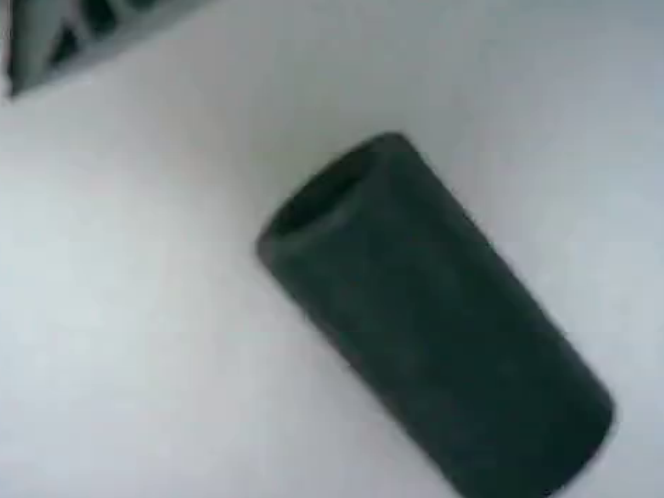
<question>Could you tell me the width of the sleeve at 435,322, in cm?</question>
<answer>1.9 centimetres.</answer>
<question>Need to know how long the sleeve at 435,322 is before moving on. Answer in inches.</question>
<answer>1.6 inches.</answer>
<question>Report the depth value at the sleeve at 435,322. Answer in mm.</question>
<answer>63 millimetres.</answer>
